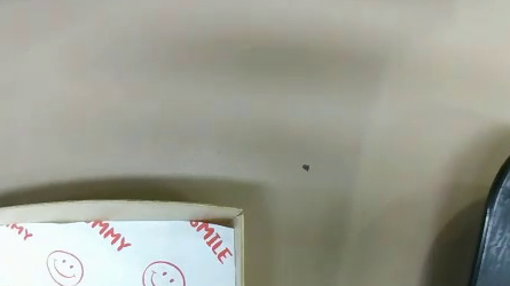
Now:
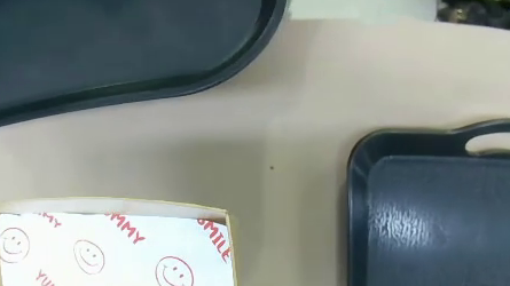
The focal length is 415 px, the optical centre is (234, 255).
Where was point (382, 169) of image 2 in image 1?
out of view
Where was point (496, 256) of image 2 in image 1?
out of view
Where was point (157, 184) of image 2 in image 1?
[57, 169]
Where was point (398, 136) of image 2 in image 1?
out of view
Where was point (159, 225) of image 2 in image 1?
moved
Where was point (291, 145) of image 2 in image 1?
[360, 126]
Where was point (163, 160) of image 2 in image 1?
[74, 119]
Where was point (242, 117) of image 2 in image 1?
[260, 45]
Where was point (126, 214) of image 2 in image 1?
moved
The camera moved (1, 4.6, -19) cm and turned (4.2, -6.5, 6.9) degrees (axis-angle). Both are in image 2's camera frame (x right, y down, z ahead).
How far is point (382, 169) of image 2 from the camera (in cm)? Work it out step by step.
Same point in image 1: out of view, so can't triangulate
Depth: about 31.8 cm
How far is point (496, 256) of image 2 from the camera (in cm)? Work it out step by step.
Same point in image 1: out of view, so can't triangulate
Depth: about 31.3 cm
